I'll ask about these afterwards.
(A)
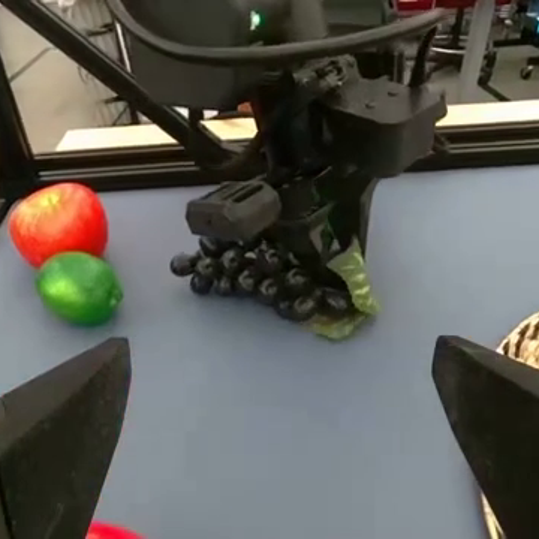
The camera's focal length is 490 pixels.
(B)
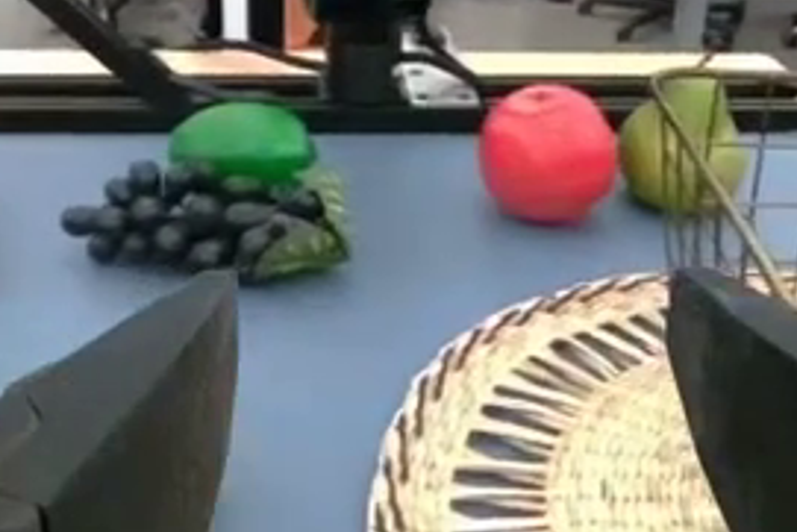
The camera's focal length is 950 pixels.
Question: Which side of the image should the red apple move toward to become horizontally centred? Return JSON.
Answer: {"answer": "left"}

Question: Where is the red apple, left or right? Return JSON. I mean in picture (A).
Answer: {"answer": "left"}

